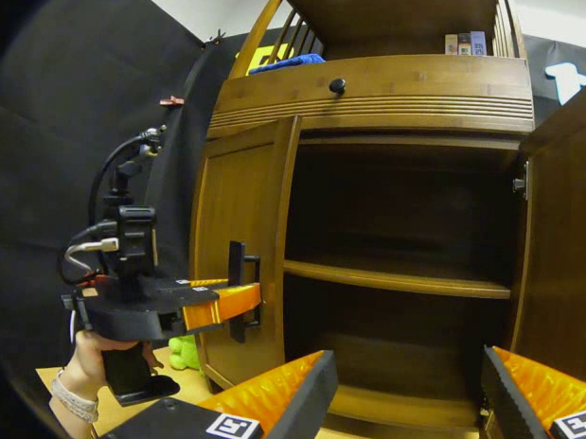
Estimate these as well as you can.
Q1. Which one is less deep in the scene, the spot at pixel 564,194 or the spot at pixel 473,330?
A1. spot at pixel 564,194

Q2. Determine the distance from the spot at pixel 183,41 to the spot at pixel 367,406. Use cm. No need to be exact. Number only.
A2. 165

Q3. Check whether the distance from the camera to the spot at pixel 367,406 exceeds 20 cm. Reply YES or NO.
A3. YES

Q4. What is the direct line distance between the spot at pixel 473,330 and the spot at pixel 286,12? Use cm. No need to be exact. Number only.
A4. 190

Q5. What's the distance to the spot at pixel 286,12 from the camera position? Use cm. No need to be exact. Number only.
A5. 137

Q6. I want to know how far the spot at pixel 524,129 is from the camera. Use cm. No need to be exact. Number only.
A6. 28

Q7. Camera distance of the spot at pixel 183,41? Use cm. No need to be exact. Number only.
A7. 116

